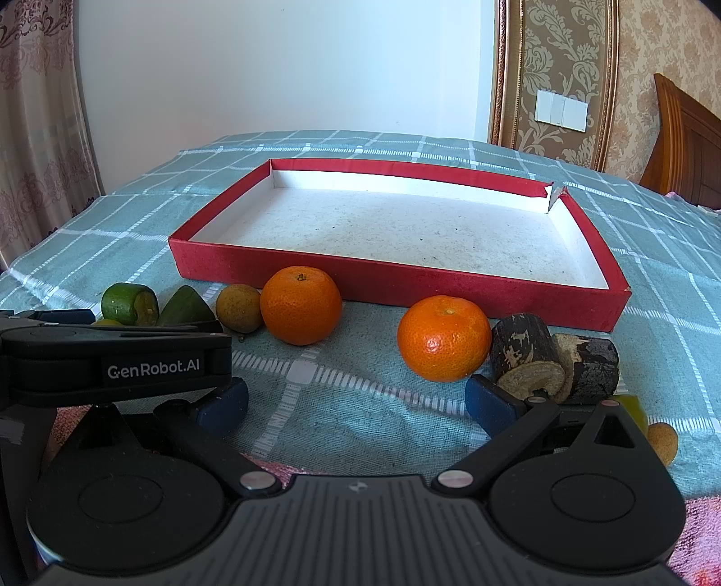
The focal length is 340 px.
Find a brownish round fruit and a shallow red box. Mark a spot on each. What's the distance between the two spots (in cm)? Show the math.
Brownish round fruit: at (239, 308), depth ≈ 17.5 cm
Shallow red box: at (361, 277), depth ≈ 18.9 cm
Offset in the image plane ≈ 6.8 cm
Depth offset = 18.9 − 17.5 = 1.4 cm
Distance = √(offset in the image plane² + depth offset²) = √(6.8² + 1.4²) = 6.9 cm
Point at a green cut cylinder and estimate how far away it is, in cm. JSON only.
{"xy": [129, 303], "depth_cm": 16.6}
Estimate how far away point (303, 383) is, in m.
0.159
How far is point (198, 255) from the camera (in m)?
0.206
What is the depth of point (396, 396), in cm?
15.3
